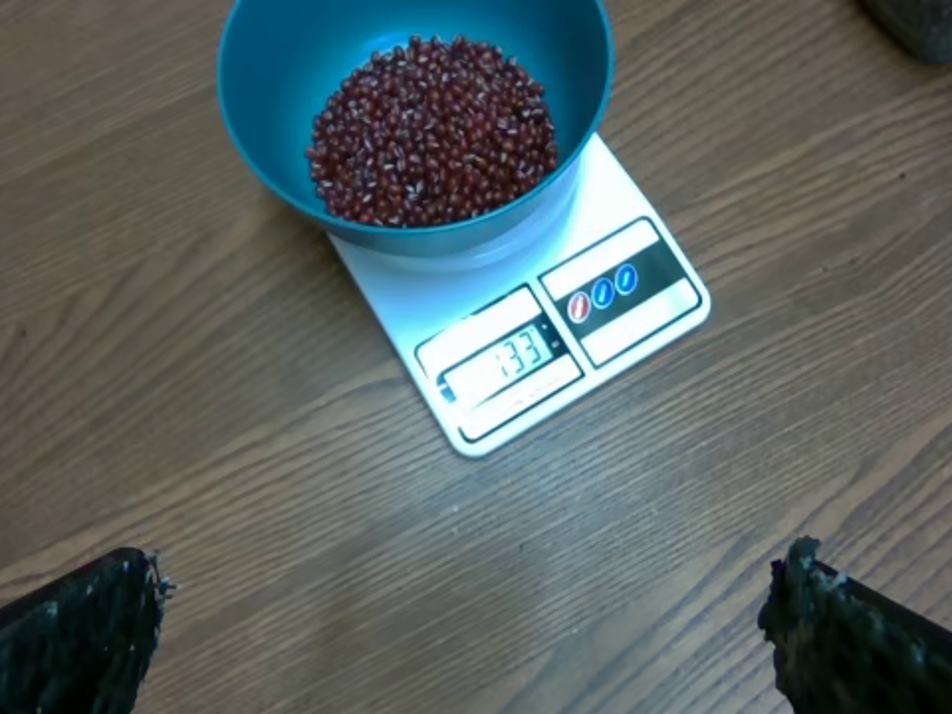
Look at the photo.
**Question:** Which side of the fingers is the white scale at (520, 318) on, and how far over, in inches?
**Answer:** Estimate: 0.9 in to the right.

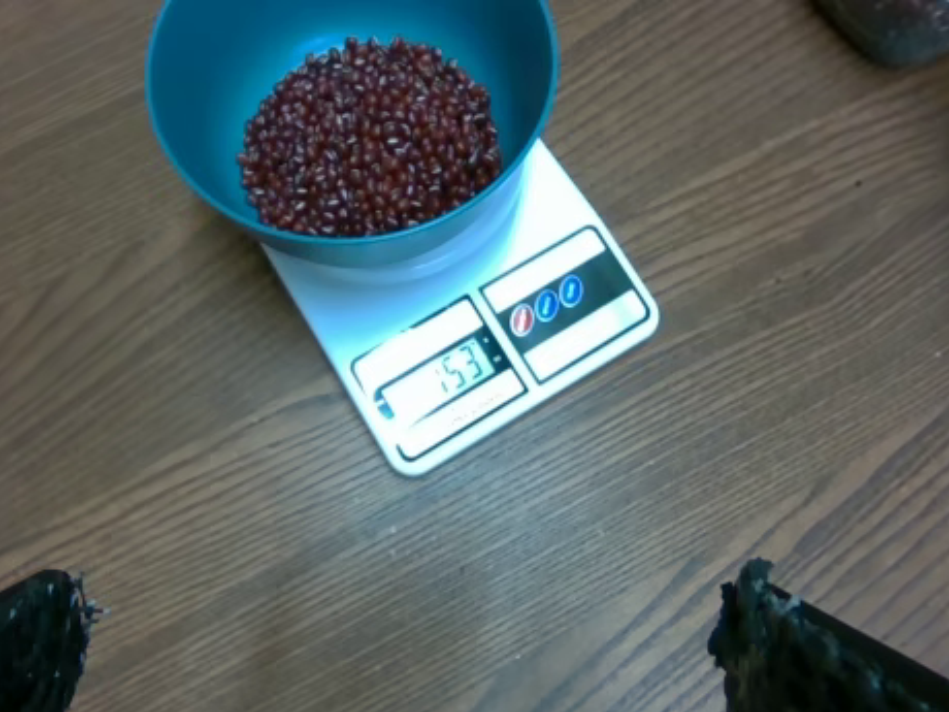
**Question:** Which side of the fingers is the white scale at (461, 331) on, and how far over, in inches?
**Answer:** Estimate: 1.0 in to the right.

